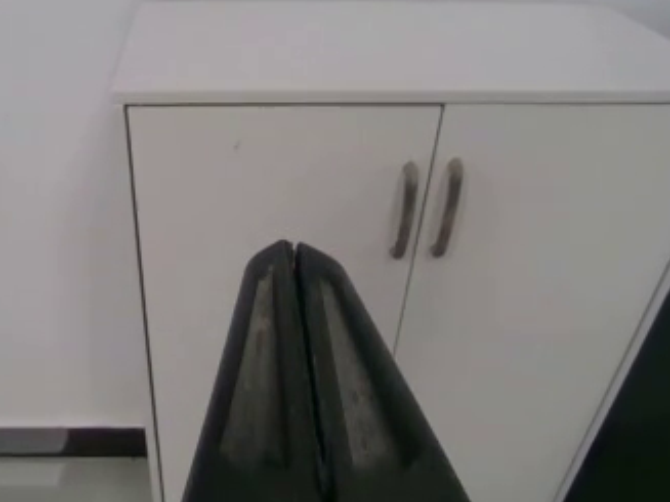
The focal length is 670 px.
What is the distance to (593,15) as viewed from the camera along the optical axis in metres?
0.773

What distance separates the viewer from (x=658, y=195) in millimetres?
651

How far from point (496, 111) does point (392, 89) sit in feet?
0.297

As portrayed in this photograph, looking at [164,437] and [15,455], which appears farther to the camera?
[15,455]

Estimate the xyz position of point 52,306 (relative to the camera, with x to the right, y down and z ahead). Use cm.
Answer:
(-40.9, 7.9, 92.2)

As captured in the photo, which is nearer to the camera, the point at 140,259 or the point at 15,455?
the point at 140,259

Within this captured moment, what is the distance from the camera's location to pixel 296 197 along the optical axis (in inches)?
23.29

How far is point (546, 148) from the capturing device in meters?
0.599

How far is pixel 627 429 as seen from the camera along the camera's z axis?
0.999m

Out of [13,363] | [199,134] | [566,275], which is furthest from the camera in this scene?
[13,363]

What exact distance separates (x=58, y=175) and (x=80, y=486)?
1.794ft

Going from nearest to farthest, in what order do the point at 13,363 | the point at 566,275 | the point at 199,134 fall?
1. the point at 199,134
2. the point at 566,275
3. the point at 13,363

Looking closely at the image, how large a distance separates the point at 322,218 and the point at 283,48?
15.6cm

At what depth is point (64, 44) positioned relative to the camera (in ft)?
2.369

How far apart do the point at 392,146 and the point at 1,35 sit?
0.456 meters

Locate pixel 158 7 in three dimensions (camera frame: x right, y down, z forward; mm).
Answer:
(-188, -258, 707)

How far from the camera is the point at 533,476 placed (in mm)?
887

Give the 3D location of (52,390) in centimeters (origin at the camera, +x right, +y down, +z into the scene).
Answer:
(-45.5, 22.4, 101.8)

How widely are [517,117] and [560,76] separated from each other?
53mm

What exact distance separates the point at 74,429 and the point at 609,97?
3.002ft

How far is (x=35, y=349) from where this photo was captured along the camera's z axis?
3.163 ft

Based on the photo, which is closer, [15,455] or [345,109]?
[345,109]

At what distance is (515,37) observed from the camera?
26.82 inches
